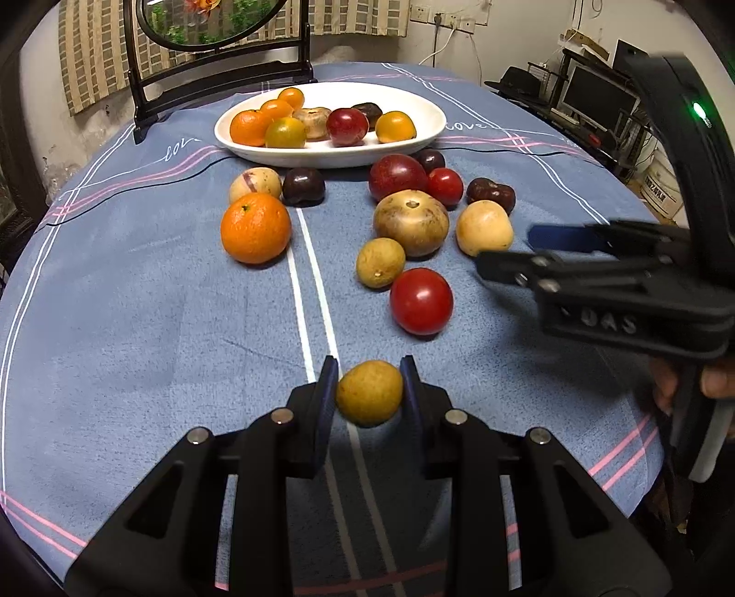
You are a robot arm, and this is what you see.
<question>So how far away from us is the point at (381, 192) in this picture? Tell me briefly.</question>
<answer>Depth: 0.187 m.</answer>
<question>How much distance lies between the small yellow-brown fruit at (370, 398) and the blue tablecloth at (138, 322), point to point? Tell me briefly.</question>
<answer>Straight line: 0.147 m.</answer>
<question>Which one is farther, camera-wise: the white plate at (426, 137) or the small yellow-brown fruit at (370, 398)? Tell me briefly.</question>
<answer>The white plate is more distant.</answer>
